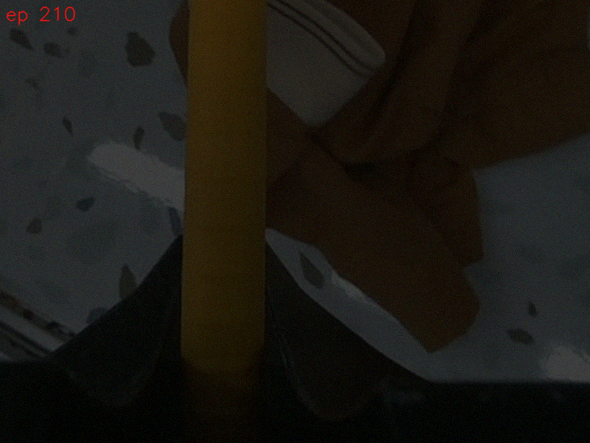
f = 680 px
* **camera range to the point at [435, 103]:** 10.2 inches
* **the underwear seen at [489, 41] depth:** 10.6 inches
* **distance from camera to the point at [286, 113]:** 9.2 inches
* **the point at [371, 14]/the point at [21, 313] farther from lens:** the point at [21, 313]
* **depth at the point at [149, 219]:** 13.3 inches
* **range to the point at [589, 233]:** 11.2 inches
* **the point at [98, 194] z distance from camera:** 13.5 inches
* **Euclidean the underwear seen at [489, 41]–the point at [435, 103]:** 1.5 inches
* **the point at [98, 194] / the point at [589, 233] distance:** 9.0 inches
